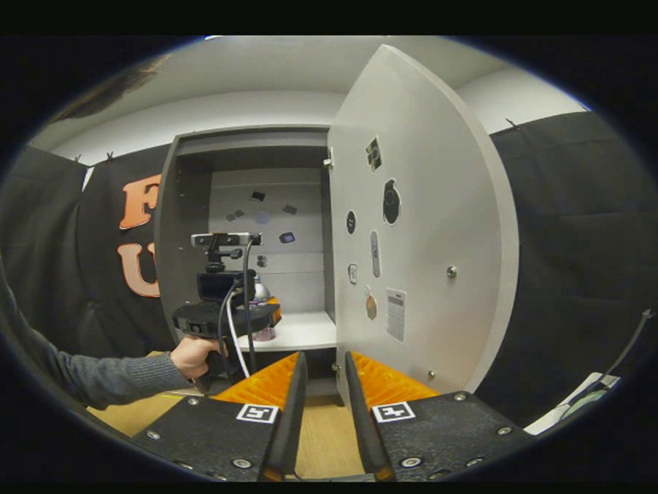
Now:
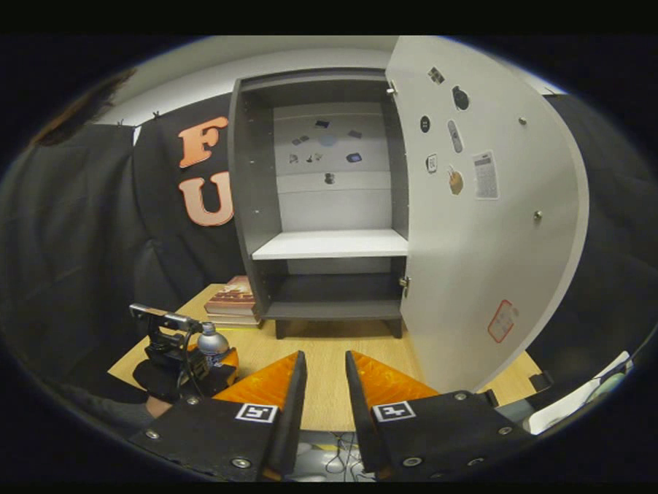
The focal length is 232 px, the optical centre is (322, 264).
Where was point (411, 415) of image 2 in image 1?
on the gripper
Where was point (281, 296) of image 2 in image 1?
[216, 380]
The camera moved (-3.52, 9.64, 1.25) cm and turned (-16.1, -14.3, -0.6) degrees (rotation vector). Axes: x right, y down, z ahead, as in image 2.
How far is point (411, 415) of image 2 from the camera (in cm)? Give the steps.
In image 1: it moves with the camera, so can't triangulate
Depth ≈ 6.2 cm
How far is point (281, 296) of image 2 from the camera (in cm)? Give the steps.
In image 1: (216, 380)
Lens distortion: too large to triangulate
Depth ≈ 69.3 cm
